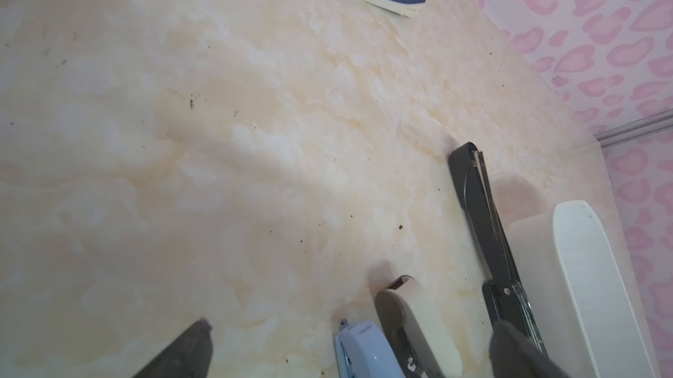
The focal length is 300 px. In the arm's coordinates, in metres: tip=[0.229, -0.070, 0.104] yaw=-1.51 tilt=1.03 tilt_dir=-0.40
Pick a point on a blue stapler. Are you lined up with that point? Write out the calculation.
Blue stapler: at (371, 372)
Where the gripper would land if lowered vertically: (242, 327)
Offset right in the image ≈ 0.065 m
Offset up in the image ≈ -0.023 m
Image right, in the arm's axes = (cos(yaw), sin(yaw)) = (cos(-1.51), sin(-1.51)) = (0.061, -0.998)
Image up, in the arm's axes = (-sin(yaw), cos(yaw)) = (0.998, 0.061)
Move = offset right * image right + offset up * image up = 0.065 * (0.061, -0.998) + (-0.023) * (0.998, 0.061) = (-0.019, -0.066) m
Goal = tip + move = (0.229, -0.070) + (-0.019, -0.066) = (0.210, -0.136) m
Length of the move = sqrt((-0.019)^2 + (-0.066)^2) = 0.069 m
Lined up (within 0.02 m)? 0.069 >= 0.02, so no
